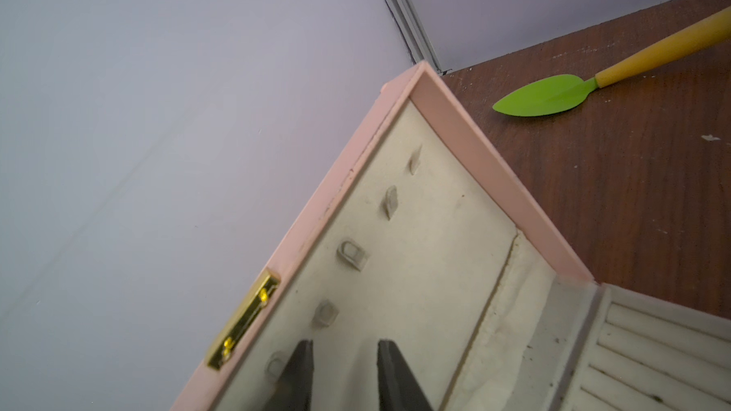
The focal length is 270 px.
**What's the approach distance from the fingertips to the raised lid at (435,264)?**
About 47 mm

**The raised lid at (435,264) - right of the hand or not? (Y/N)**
Y

